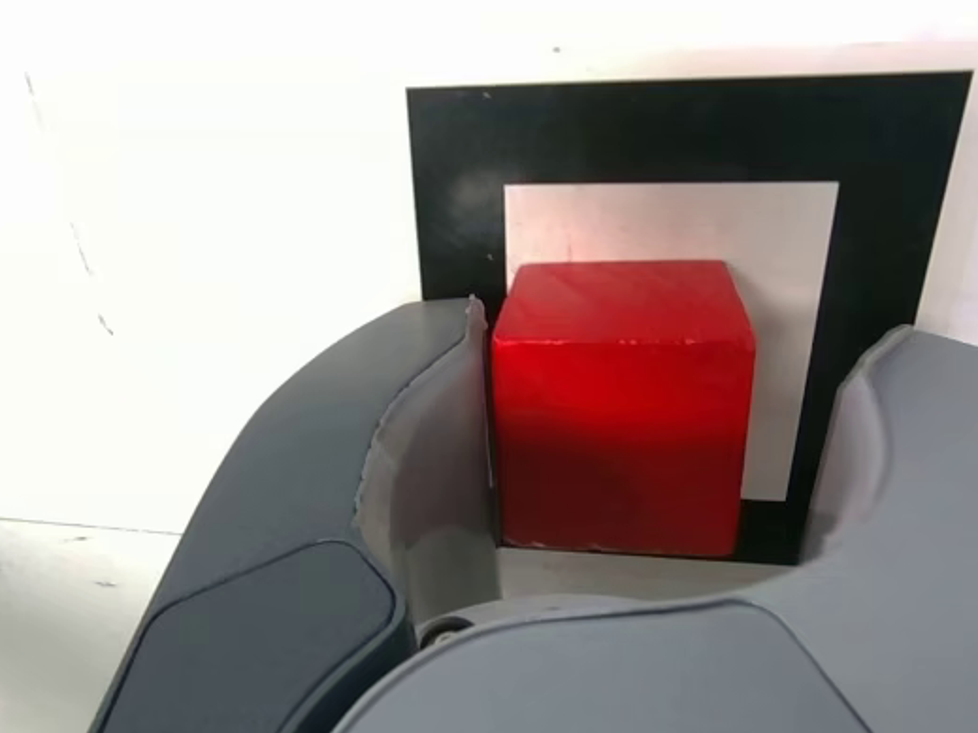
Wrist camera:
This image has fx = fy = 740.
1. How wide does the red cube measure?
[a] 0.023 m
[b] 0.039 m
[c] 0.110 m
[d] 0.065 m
b
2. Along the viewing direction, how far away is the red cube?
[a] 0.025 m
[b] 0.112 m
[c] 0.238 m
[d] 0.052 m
b
